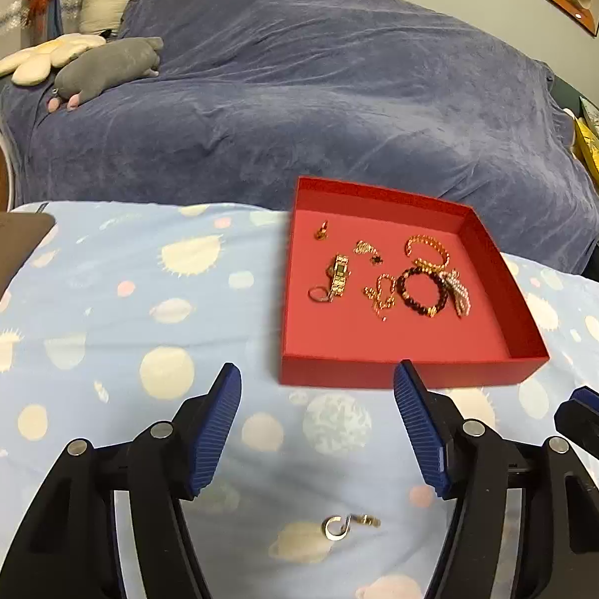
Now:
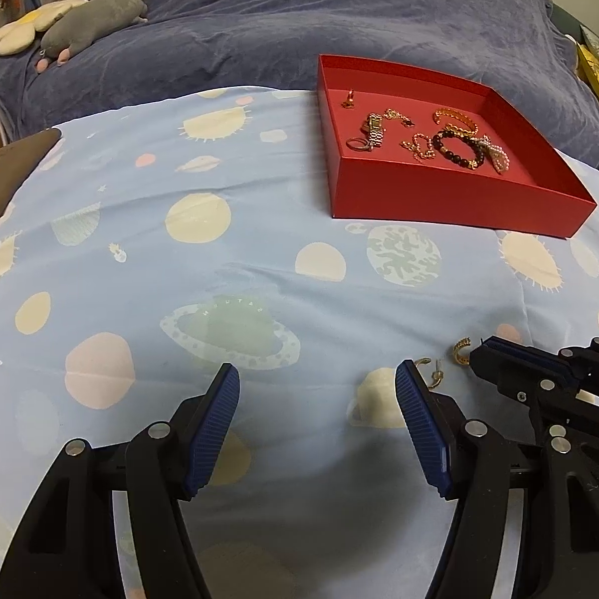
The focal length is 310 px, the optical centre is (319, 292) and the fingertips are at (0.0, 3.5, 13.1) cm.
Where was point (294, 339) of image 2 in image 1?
[234, 494]
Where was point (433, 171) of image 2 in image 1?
[368, 365]
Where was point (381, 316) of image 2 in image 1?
[306, 482]
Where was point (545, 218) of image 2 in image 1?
[490, 377]
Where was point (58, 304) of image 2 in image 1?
[54, 422]
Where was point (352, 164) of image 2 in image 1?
[293, 360]
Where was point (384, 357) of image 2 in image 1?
[303, 514]
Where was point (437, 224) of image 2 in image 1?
[376, 391]
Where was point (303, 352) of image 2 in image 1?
[241, 504]
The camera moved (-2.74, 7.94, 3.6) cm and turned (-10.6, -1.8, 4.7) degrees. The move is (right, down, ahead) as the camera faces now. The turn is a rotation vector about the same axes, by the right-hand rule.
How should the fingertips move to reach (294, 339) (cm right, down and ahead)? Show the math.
In image 1: (234, 494)
Lens distortion: too large to triangulate
Depth by eye ≈ 15.2 cm
Right of the camera = (x − centre x) × depth ÷ focal length = (294 − 319) × 15.2 ÷ 310 = -1.2 cm
Down from the camera = (y − centre y) × depth ÷ focal length = (339 − 292) × 15.2 ÷ 310 = 2.3 cm
Offset = (right, down, depth) − fingertips = (-1.2, 2.3, 15.2) − (0.0, 3.5, 13.1) = (-1.2, -1.2, 2.1) cm
Would closing now pinch that exact spot? no
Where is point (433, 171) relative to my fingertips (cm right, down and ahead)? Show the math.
In image 1: (368, 365)
Lens distortion: too large to triangulate
Depth by eye ≈ 16.8 cm
Right of the camera ≈ 6.9 cm
Down from the camera ≈ -7.3 cm
Offset = (right, down, depth) − fingertips = (6.9, -7.3, 16.8) − (0.0, 3.5, 13.1) = (6.9, -10.8, 3.7) cm
Would closing now pinch that exact spot? no
